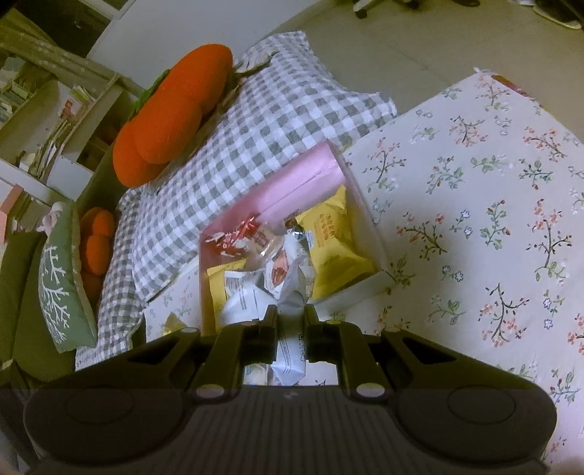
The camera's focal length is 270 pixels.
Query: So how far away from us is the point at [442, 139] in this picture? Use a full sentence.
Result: The point at [442, 139] appears at a camera distance of 10.8 in.
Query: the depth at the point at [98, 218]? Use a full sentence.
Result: The camera is separated from the point at [98, 218] by 25.6 in.
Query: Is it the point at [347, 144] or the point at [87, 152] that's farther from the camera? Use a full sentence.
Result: Comparing the point at [87, 152] and the point at [347, 144], the more distant object is the point at [87, 152].
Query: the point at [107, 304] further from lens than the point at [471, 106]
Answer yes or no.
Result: yes
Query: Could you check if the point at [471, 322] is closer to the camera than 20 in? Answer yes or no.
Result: yes
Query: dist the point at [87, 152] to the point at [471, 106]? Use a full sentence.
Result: The straight-line distance between the point at [87, 152] and the point at [471, 106] is 76.8 in.
